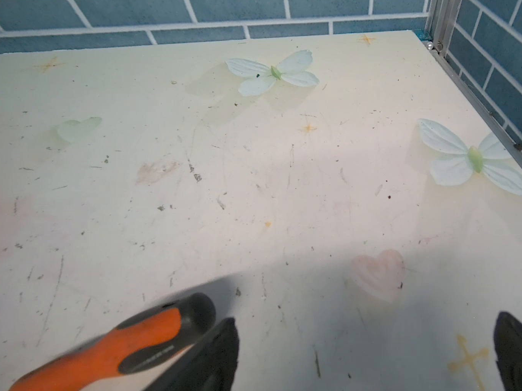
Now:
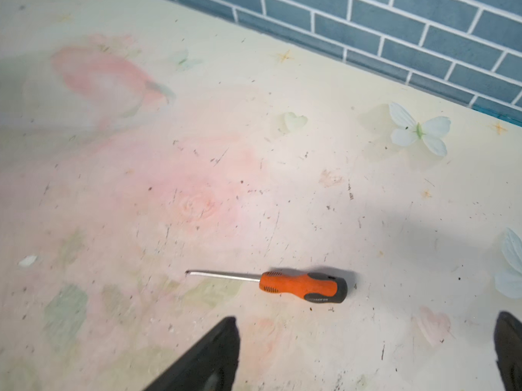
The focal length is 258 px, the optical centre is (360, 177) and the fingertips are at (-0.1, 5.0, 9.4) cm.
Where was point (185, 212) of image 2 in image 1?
out of view
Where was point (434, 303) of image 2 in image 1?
[370, 244]
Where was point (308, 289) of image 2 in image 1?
[118, 352]
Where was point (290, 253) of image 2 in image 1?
[96, 310]
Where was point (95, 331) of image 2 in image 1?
out of view
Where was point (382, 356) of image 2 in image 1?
[319, 370]
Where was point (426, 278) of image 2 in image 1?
[345, 219]
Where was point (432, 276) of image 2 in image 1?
[352, 213]
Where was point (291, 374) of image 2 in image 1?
out of view
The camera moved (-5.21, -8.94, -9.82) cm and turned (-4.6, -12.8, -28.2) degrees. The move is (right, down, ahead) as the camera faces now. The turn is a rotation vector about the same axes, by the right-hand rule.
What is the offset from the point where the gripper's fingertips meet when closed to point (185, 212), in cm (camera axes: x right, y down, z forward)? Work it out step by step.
In image 1: out of view, so can't triangulate
Depth ≈ 28.1 cm
Right of the camera ≈ -19.2 cm
Down from the camera ≈ 3.5 cm
From the fingertips = (right, down, depth) − fingertips = (-19.2, 3.5, 28.1) − (-0.1, 5.0, 9.4) = (-19.1, -1.5, 18.7) cm
Would the fingertips close on that exact spot? no
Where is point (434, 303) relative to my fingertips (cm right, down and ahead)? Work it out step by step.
In image 1: (370, 244)
Lens distortion: small, but non-square pixels can throw off triangulation
Depth ≈ 27.6 cm
Right of the camera ≈ 7.9 cm
Down from the camera ≈ 12.6 cm
From the fingertips = (right, down, depth) − fingertips = (7.9, 12.6, 27.6) − (-0.1, 5.0, 9.4) = (8.0, 7.6, 18.2) cm
Would the fingertips close on that exact spot? no
